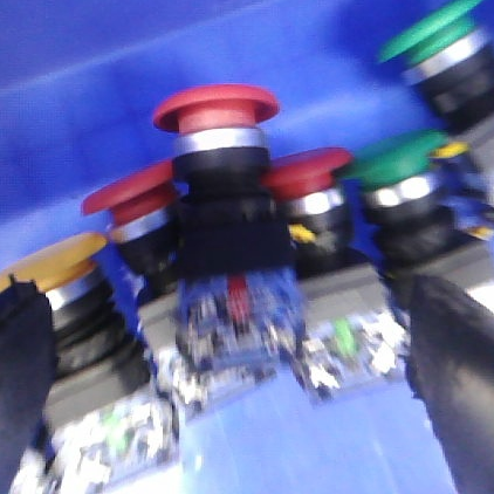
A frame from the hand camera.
For an observer opposite the camera and looking at it, does the yellow button located at (57, 265) appear to the right of the red button located at (214, 107)?
Yes
In a coordinate system for this image where y increases upward, would the yellow button located at (57, 265) get a lower y value than the red button located at (214, 107)?
Yes
If the screen darkens row by row starting at the top, which of the yellow button located at (57, 265) or the red button located at (214, 107) goes dark first?
The red button
To swap the places of the yellow button located at (57, 265) and the red button located at (214, 107), which way in the image must the red button located at (214, 107) move, right or left?
Left
